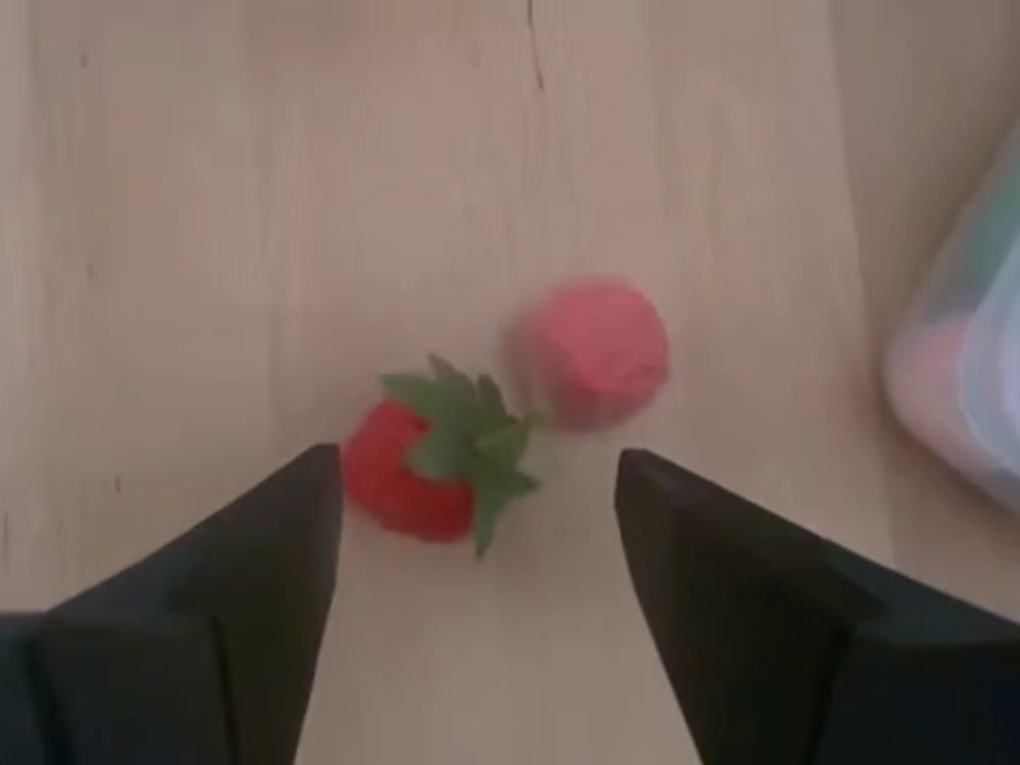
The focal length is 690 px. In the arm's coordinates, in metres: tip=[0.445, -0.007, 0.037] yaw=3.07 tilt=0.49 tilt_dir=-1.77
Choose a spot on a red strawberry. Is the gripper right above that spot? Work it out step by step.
Red strawberry: pixel (421, 468)
Where the gripper would land: (459, 492)
Gap right in the picture: about -0.007 m
Gap up in the picture: about 0.004 m
Picture right, in the arm's axes = (cos(yaw), sin(yaw)) = (cos(3.07), sin(3.07)) = (-0.997, 0.072)
Picture up, in the arm's axes = (-sin(yaw), cos(yaw)) = (-0.072, -0.997)
Move = gap right * picture right + gap up * picture up = -0.007 * (-0.997, 0.072) + 0.004 * (-0.072, -0.997) = (0.007, -0.004) m
New position = tip + move = (0.445, -0.007) + (0.007, -0.004) = (0.452, -0.011) m
Distance to move = sqrt(0.007^2 + (-0.004)^2) = 0.008 m
Lined up (within 0.02 m)? 0.008 < 0.02, so yes
